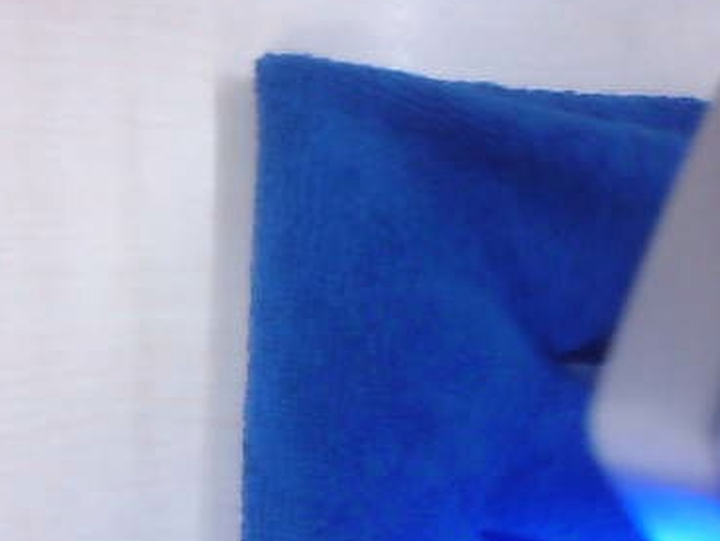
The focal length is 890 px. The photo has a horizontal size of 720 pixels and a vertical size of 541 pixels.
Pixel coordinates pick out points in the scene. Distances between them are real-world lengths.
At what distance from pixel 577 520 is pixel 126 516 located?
0.355ft

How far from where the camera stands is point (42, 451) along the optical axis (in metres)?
0.187

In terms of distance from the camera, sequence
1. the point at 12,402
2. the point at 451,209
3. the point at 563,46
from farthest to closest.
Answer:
the point at 563,46
the point at 451,209
the point at 12,402

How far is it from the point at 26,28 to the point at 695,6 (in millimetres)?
173

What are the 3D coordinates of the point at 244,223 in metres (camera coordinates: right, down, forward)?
(-0.026, -0.011, 0.202)

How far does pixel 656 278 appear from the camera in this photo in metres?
0.105

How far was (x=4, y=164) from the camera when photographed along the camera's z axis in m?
0.183

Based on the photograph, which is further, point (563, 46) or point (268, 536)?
point (563, 46)

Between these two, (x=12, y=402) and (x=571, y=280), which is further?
(x=571, y=280)

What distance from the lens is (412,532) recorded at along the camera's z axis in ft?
0.678

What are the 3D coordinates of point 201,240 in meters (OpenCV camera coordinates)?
(-0.035, -0.006, 0.199)

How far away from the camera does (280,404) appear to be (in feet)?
0.652

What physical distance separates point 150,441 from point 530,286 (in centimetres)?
9.5

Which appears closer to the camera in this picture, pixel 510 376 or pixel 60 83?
pixel 60 83

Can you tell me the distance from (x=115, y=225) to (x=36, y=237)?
0.052ft

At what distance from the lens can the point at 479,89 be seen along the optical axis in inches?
8.24

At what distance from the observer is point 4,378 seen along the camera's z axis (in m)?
0.184

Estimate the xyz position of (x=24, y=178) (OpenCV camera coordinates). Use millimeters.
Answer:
(-68, -19, 185)

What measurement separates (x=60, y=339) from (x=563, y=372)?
0.383 feet

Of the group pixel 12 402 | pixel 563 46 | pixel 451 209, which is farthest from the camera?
pixel 563 46

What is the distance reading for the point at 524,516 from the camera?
21.5 cm

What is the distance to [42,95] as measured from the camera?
186 mm

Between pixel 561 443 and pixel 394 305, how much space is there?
55 millimetres
